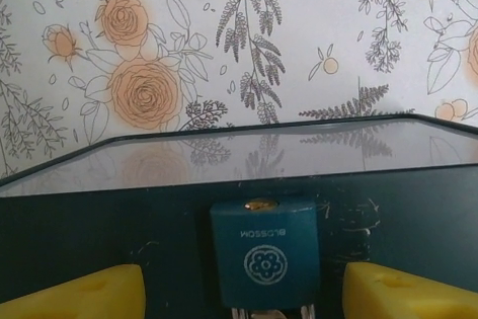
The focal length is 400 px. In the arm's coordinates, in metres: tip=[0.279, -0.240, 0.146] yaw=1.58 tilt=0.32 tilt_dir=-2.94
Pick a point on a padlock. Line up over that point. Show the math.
Padlock: pixel (264, 253)
Where the gripper would land: (238, 284)
Error right in the image ~ 0.006 m
Error up in the image ~ 0.009 m
Image right, in the arm's axes = (cos(yaw), sin(yaw)) = (cos(1.58), sin(1.58)) = (-0.009, 1.000)
Image up, in the arm's axes = (-sin(yaw), cos(yaw)) = (-1.000, -0.009)
Move = error right * image right + error up * image up = 0.006 * (-0.009, 1.000) + 0.009 * (-1.000, -0.009) = (-0.009, 0.006) m
New position = tip + move = (0.279, -0.240) + (-0.009, 0.006) = (0.270, -0.234) m
Length of the move = sqrt((-0.009)**2 + 0.006**2) = 0.011 m
Lined up before moving (within 0.02 m)? 0.011 < 0.02, so yes
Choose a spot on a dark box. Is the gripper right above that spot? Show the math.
Dark box: pixel (61, 238)
Where the gripper would land: (238, 284)
Error right in the image ~ -0.046 m
Error up in the image ~ 0.007 m
Image right, in the arm's axes = (cos(yaw), sin(yaw)) = (cos(1.58), sin(1.58)) = (-0.009, 1.000)
Image up, in the arm's axes = (-sin(yaw), cos(yaw)) = (-1.000, -0.009)
Move = error right * image right + error up * image up = -0.046 * (-0.009, 1.000) + 0.007 * (-1.000, -0.009) = (-0.007, -0.046) m
New position = tip + move = (0.279, -0.240) + (-0.007, -0.046) = (0.272, -0.286) m
Length of the move = sqrt((-0.007)**2 + (-0.046)**2) = 0.047 m
Lined up (within 0.02 m)? 0.047 >= 0.02, so no
